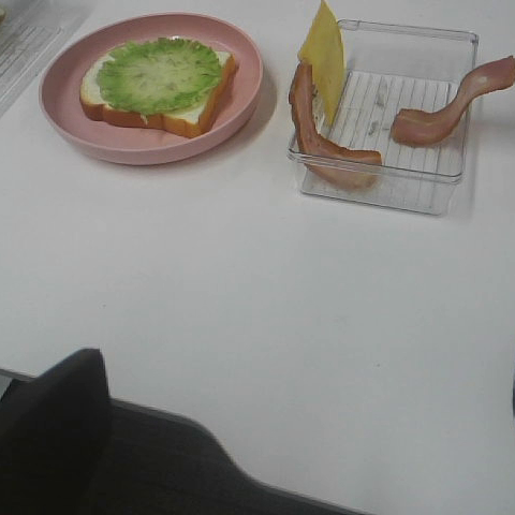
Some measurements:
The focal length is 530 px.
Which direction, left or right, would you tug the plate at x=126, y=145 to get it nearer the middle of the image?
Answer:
right
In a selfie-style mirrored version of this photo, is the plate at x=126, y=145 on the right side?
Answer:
yes
